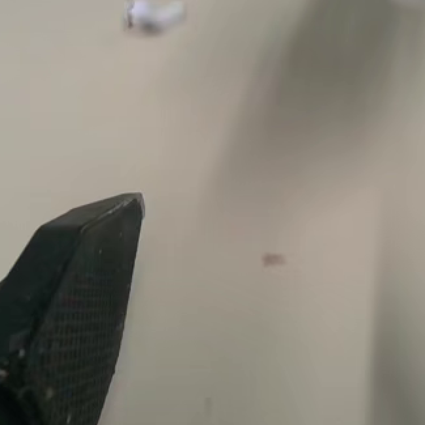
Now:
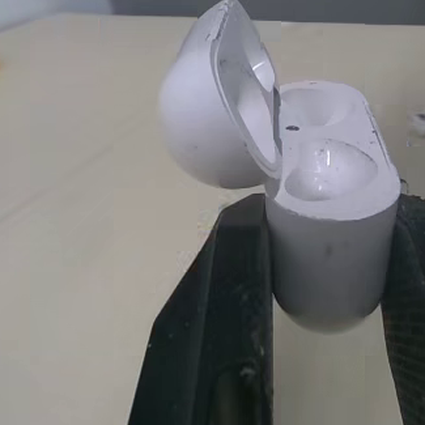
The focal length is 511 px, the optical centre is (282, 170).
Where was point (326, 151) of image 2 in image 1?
moved
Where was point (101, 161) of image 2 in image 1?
out of view
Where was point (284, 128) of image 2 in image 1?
moved
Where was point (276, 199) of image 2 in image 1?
moved
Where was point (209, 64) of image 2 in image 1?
moved
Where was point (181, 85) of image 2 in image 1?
moved
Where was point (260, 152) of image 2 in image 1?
moved
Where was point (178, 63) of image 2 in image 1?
moved
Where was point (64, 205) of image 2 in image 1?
out of view
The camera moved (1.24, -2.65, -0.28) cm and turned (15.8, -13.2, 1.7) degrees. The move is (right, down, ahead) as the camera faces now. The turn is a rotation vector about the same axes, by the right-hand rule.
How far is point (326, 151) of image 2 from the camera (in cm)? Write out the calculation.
In image 1: it moved, so can't triangulate
Depth ≈ 8.5 cm
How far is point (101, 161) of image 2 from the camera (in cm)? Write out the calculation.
In image 1: out of view, so can't triangulate
Depth ≈ 34.0 cm
